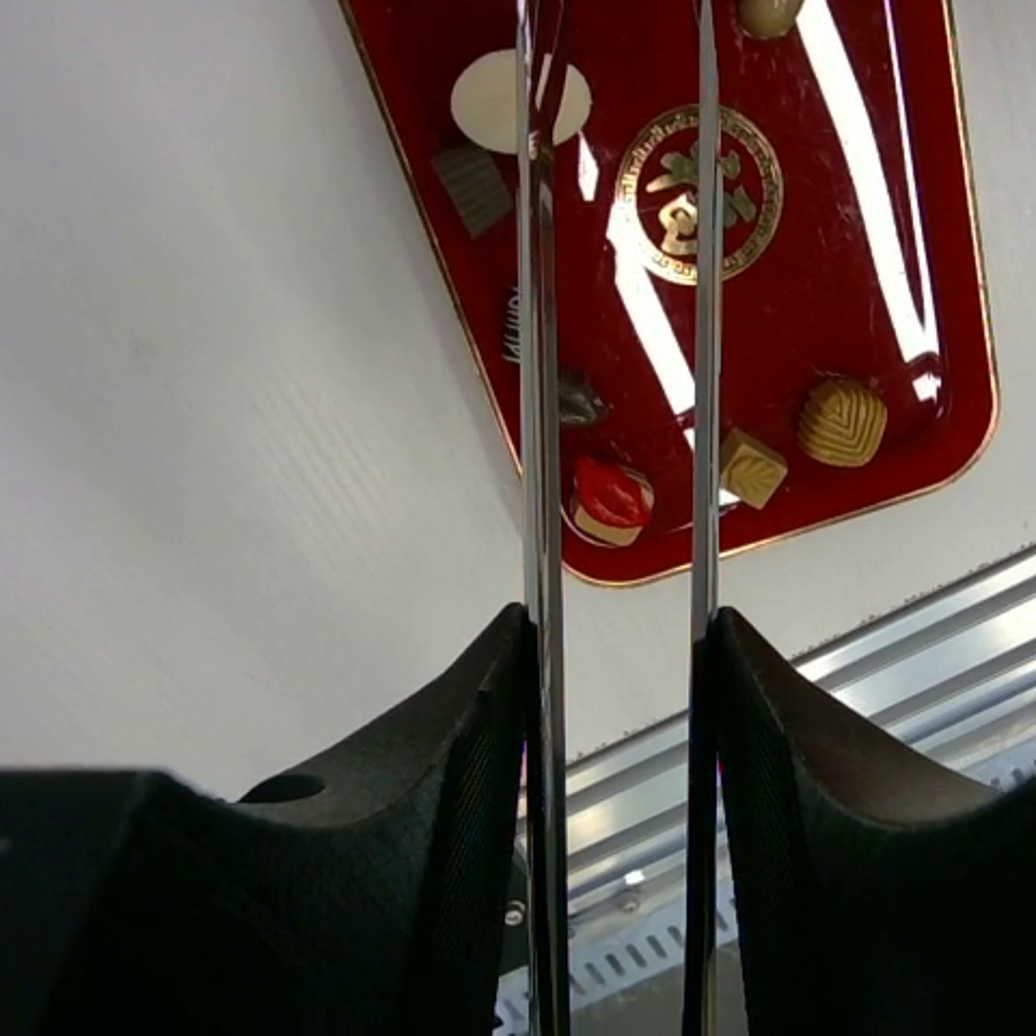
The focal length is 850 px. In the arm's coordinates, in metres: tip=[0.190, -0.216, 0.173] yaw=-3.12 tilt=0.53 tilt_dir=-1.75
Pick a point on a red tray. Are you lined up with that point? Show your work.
Red tray: at (855, 214)
Spot straight below the gripper: (572, 422)
Gap right in the picture ~ 0.096 m
Gap up in the picture ~ 0.068 m
Picture right, in the arm's axes = (cos(yaw), sin(yaw)) = (cos(-3.12), sin(-3.12)) = (-1.000, -0.022)
Picture up, in the arm's axes = (-sin(yaw), cos(yaw)) = (0.022, -1.000)
Move = gap right * picture right + gap up * picture up = 0.096 * (-1.000, -0.022) + 0.068 * (0.022, -1.000) = (-0.095, -0.070) m
New position = tip + move = (0.190, -0.216) + (-0.095, -0.070) = (0.095, -0.286) m
Distance to move = sqrt((-0.095)**2 + (-0.070)**2) = 0.118 m
Lined up (within 0.02 m)? 0.118 >= 0.02, so no
